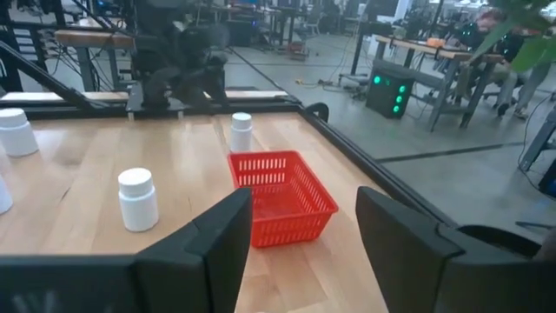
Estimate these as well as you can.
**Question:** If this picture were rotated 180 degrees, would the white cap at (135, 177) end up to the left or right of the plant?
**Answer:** right

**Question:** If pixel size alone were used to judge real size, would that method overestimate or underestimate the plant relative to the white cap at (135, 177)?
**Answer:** overestimate

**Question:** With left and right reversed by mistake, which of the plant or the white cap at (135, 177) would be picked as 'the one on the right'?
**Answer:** the white cap

